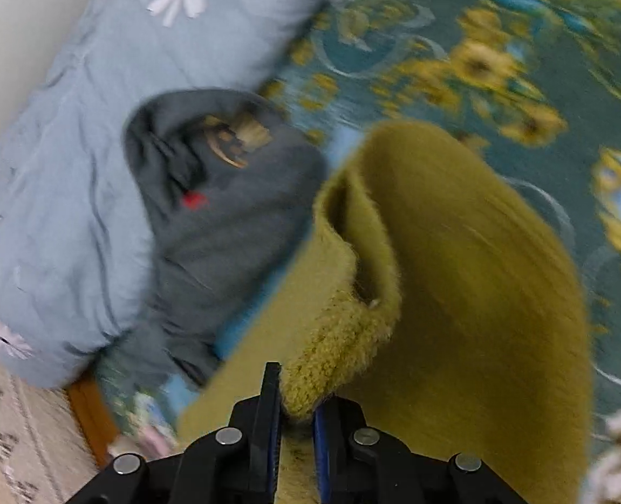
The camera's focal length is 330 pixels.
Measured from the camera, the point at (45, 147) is 17.8 inches away.
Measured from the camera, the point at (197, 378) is 15.2 inches away.
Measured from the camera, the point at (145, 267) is 16.6 inches away.
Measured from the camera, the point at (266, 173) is 10.1 inches away.
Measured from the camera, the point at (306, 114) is 11.1 inches away.
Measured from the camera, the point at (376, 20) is 8.8 inches away.
